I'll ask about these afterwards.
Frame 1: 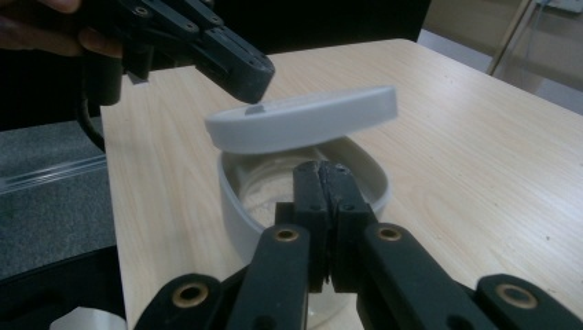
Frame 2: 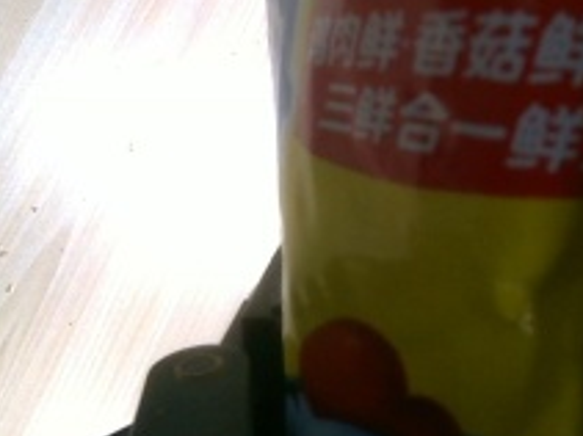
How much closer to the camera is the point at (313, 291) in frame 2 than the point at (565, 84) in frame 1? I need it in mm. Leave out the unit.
1203
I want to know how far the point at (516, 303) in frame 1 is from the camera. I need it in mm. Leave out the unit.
52
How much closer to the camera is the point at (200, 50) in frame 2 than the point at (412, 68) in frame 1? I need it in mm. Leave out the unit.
187
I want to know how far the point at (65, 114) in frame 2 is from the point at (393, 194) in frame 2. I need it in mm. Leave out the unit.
228
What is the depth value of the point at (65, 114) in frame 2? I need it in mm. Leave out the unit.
258
